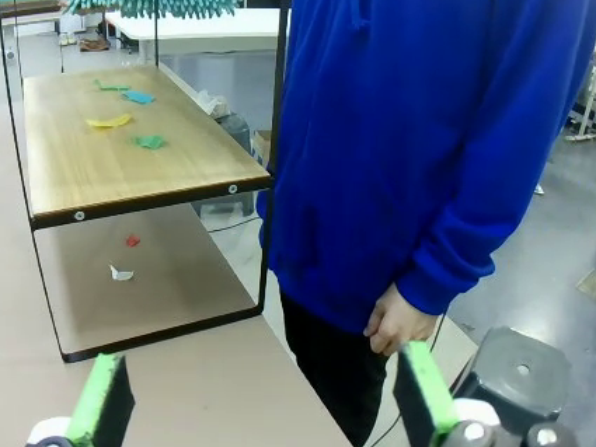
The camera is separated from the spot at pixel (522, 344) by 1.150 m.
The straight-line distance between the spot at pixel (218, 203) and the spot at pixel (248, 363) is 1.969 m.
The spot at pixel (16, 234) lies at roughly 0.580 m from the camera.
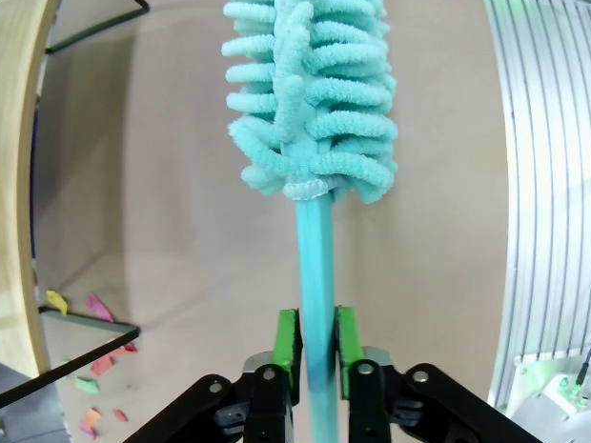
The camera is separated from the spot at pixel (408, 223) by 0.309 m.
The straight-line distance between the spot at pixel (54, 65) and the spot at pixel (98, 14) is 0.103 m.
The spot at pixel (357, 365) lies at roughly 0.100 m from the camera.
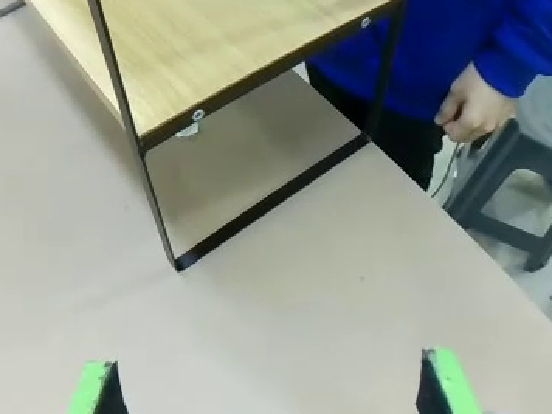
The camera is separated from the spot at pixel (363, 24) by 0.344 m.
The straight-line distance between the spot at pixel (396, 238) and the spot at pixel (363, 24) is 0.177 m.
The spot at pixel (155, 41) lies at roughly 0.321 m from the camera.
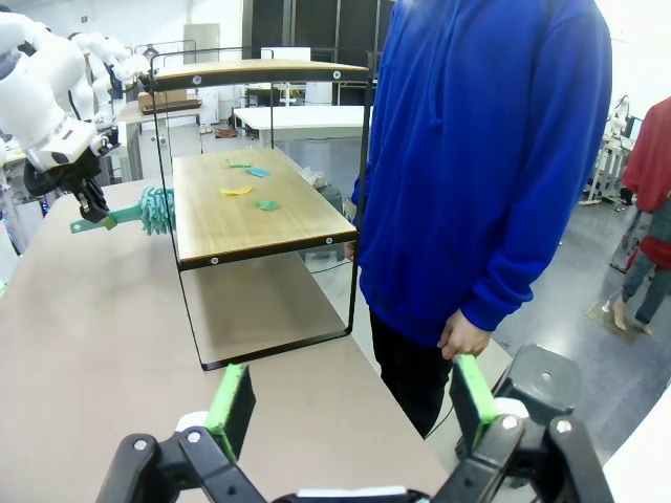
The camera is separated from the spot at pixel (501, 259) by 0.483 m.
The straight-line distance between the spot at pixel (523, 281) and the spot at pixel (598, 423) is 1.338 m.
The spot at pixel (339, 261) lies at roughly 2.412 m from the camera.
